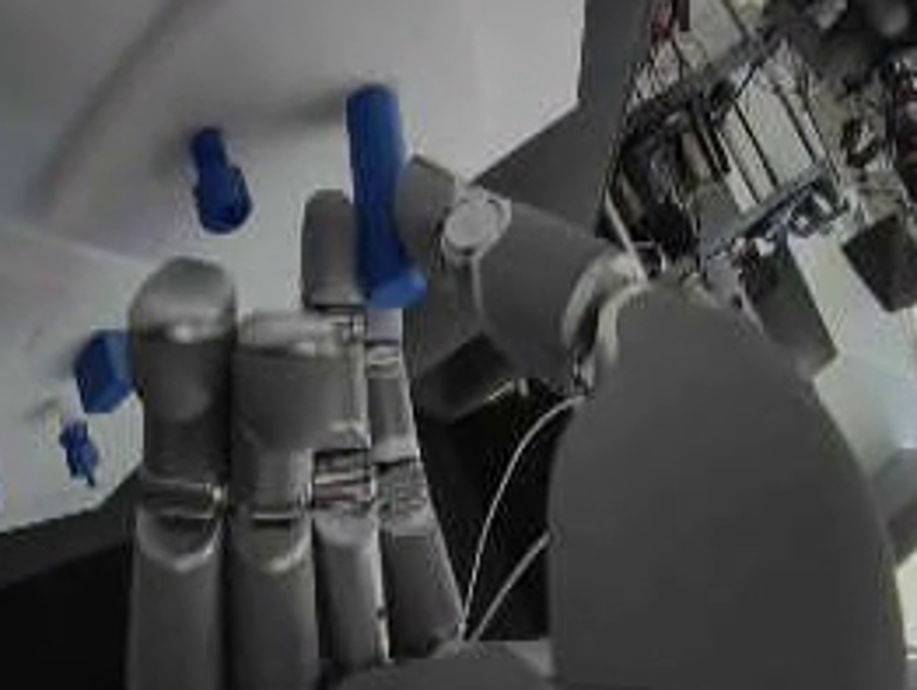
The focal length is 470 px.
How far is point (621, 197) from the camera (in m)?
1.251
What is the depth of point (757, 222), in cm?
114.2
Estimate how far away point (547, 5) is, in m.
0.140
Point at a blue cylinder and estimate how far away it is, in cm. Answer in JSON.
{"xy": [222, 194], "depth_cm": 9.8}
